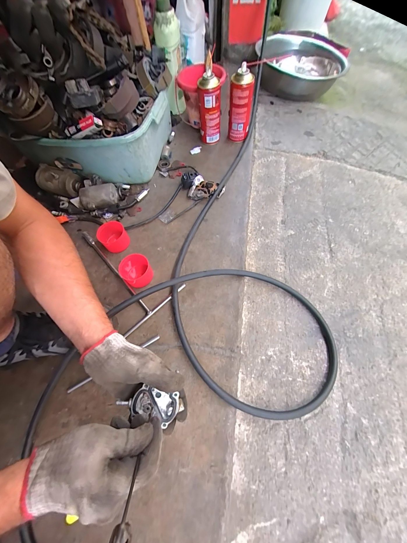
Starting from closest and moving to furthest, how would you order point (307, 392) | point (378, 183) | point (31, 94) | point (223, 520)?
point (223, 520), point (307, 392), point (31, 94), point (378, 183)

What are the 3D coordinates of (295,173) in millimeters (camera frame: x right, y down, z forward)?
(292, -312, 666)

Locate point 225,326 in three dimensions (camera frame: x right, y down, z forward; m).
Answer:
(0.047, 0.117, 0.445)

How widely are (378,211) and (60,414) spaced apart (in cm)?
95.2

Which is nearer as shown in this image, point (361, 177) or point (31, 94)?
point (31, 94)

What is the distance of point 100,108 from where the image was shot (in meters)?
0.495

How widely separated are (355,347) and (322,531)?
0.310m

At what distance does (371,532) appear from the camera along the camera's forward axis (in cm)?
33.6

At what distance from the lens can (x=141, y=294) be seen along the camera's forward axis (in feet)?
1.429

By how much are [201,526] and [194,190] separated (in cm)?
68.7

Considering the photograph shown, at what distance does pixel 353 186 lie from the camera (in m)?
0.671

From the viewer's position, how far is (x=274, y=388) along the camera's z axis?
40.6 centimetres

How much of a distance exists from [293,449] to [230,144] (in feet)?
2.748

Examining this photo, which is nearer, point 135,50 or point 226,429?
point 226,429

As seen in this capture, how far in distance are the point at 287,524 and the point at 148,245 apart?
0.585m

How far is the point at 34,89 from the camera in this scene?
460 mm

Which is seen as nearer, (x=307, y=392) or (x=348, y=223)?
(x=307, y=392)

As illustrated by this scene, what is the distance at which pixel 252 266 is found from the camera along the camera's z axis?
519 mm

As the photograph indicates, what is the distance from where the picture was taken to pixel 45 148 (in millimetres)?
555

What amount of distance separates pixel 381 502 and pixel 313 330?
0.286m

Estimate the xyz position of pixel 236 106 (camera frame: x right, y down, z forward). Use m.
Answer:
(0.099, -0.495, 0.628)

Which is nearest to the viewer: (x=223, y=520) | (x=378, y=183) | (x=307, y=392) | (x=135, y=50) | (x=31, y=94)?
(x=223, y=520)

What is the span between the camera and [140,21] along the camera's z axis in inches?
23.11
